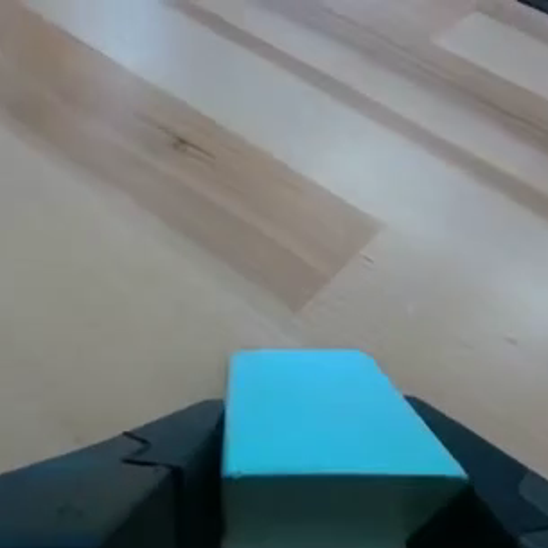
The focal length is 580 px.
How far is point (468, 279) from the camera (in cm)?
13.6
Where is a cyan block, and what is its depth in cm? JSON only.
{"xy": [342, 473], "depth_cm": 7.0}
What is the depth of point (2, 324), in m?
0.120
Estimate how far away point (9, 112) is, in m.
0.158
